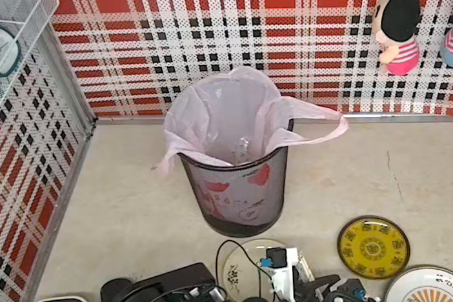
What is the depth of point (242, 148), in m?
1.04
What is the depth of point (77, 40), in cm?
109.4
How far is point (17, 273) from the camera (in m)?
0.97
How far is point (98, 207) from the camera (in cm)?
107.6
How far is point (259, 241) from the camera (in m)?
1.00
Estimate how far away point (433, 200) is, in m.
1.08
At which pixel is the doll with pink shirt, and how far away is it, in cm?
(398, 16), 96.2 cm
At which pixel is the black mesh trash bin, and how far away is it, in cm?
(237, 200), 89.1 cm
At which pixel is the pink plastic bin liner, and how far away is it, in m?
(240, 116), 0.987 m
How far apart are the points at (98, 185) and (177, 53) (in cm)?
36.6
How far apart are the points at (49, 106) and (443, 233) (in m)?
0.94
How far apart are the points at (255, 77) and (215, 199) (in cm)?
24.6
